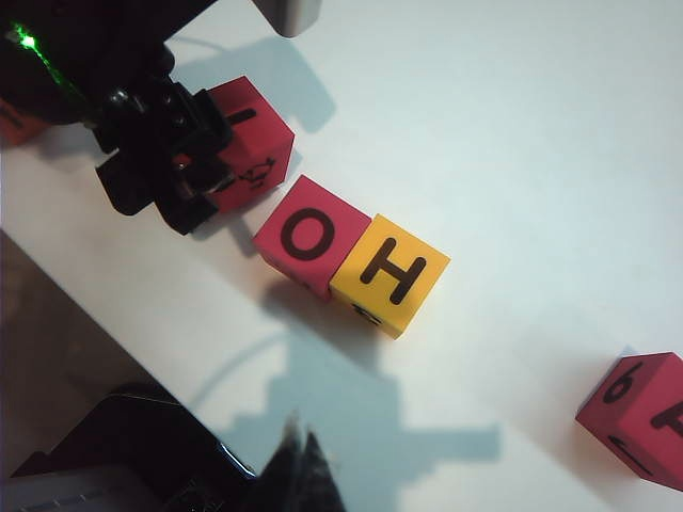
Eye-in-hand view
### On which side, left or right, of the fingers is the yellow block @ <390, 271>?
right

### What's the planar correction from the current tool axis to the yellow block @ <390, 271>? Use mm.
29 mm right, 68 mm down

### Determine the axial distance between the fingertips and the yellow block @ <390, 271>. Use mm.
164 mm

